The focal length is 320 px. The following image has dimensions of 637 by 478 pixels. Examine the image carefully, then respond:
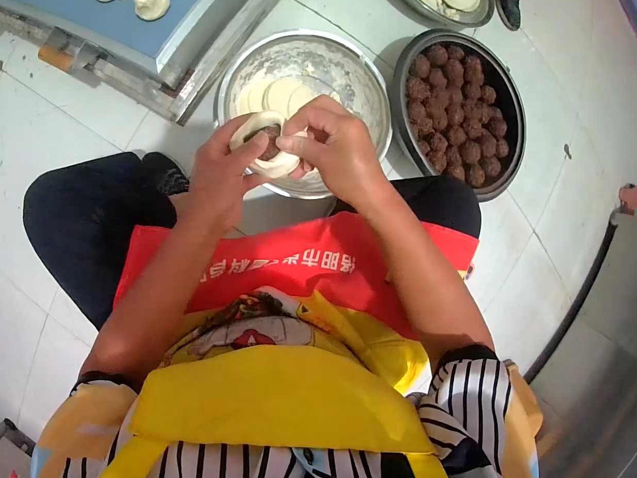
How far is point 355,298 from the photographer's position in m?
0.440

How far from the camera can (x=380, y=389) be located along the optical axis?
0.257 metres

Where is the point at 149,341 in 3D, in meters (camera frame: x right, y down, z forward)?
(-0.159, 0.101, 0.262)

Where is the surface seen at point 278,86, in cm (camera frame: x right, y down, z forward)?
(-7.9, -35.4, 67.0)

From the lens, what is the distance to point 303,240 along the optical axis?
485 millimetres

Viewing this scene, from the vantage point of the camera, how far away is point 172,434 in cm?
16.5

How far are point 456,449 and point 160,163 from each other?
0.789 meters

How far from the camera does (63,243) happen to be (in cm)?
29.8

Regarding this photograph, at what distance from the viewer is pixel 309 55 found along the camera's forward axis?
0.683 meters

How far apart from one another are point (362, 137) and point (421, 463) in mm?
277

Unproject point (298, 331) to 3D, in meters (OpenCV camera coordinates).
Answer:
(-0.022, 0.116, 0.386)

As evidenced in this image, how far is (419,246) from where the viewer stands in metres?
0.307

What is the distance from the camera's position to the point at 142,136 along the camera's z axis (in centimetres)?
67.6

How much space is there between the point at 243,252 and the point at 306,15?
2.189 feet

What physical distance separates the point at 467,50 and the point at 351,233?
0.651 meters

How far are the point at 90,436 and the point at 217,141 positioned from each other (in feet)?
0.990

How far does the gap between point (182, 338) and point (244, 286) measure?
0.457ft

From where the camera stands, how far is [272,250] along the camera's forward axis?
455 millimetres
